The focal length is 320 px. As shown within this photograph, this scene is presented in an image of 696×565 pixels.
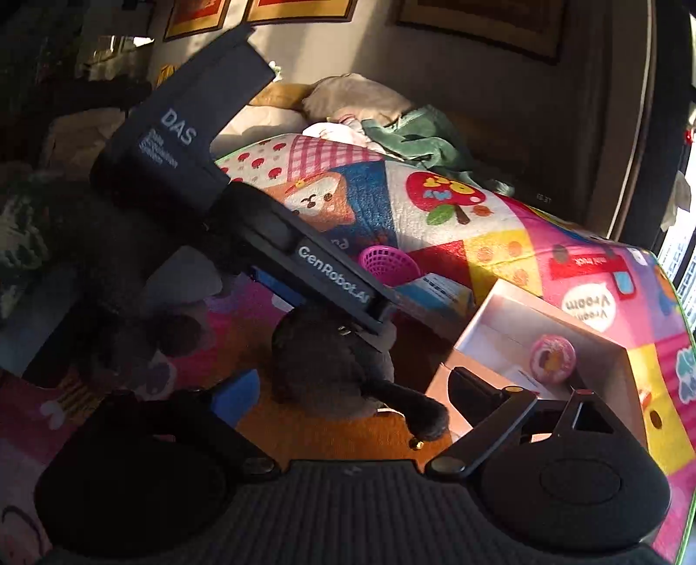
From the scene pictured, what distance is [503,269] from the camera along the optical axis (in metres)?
0.413

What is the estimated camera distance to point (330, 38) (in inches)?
46.67

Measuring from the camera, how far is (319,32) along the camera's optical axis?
46.91 inches

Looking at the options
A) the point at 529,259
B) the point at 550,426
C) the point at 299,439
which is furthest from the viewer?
the point at 529,259

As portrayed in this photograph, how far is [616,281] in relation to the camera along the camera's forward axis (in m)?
0.361

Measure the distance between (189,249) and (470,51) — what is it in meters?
1.370

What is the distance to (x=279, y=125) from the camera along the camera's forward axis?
3.928 ft

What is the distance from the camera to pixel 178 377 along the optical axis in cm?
21.9

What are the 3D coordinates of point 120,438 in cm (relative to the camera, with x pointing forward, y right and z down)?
(5.4, -5.2, 3.3)

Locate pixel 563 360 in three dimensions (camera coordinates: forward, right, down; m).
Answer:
(0.296, 0.233, 0.075)

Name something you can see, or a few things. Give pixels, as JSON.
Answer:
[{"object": "pink cardboard box", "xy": [478, 330]}]

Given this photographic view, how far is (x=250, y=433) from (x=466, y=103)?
124.7 centimetres

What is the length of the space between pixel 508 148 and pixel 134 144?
106.4cm

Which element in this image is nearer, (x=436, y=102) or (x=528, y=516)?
(x=528, y=516)

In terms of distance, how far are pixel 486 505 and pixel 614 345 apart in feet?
1.270

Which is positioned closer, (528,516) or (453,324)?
(528,516)

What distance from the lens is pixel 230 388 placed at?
99 millimetres

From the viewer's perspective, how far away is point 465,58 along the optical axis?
974 millimetres
